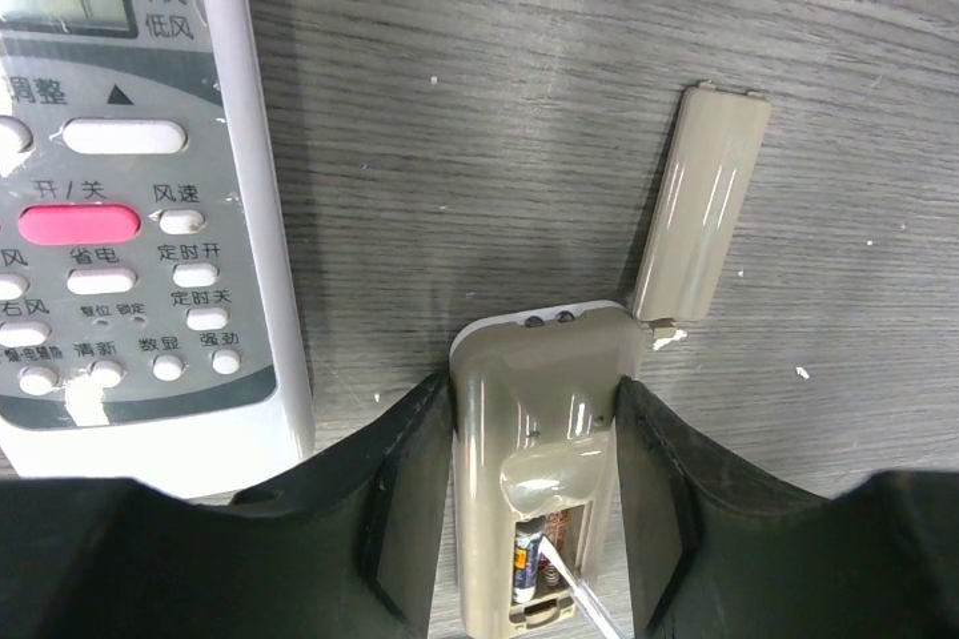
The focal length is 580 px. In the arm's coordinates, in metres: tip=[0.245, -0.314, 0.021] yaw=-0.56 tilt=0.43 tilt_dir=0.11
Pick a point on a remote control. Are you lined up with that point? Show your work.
Remote control: pixel (546, 349)
Where the gripper would land: (528, 391)
Error right in the image ≈ 0.002 m
Error up in the image ≈ 0.020 m
Image right, in the arm's axes = (cos(yaw), sin(yaw)) = (cos(-0.56), sin(-0.56)) = (0.847, -0.531)
Image up, in the arm's axes = (-sin(yaw), cos(yaw)) = (0.531, 0.847)
Move = error right · image right + error up · image up = 0.002 · (0.847, -0.531) + 0.020 · (0.531, 0.847) = (0.012, 0.016) m
Goal = tip + move = (0.245, -0.314) + (0.012, 0.016) = (0.257, -0.298) m
Distance to move = √(0.012² + 0.016²) = 0.02000 m
Lined up (within 0.02 m)? 0.02000 ≥ 0.02, so no
